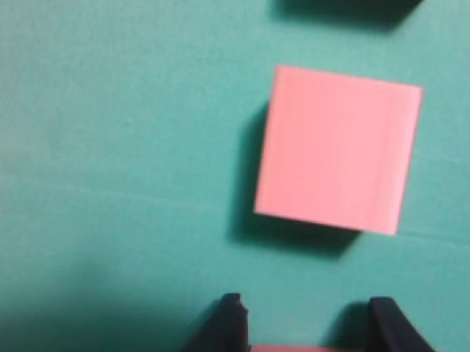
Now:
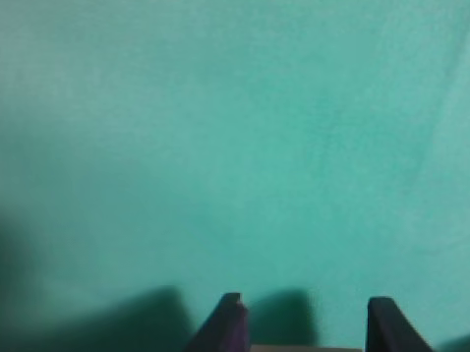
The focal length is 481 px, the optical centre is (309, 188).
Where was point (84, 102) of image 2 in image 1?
out of view
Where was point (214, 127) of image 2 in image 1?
out of view
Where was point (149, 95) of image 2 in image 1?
out of view
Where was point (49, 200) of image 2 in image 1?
out of view
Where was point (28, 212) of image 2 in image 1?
out of view
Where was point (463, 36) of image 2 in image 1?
out of view
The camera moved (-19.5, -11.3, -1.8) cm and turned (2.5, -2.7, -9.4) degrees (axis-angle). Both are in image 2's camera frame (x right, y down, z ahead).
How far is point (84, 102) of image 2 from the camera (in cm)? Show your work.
Same point in image 1: out of view, so can't triangulate
Depth by eye ≈ 16.4 cm
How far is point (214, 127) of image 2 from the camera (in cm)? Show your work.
Same point in image 1: out of view, so can't triangulate
Depth by eye ≈ 16.0 cm
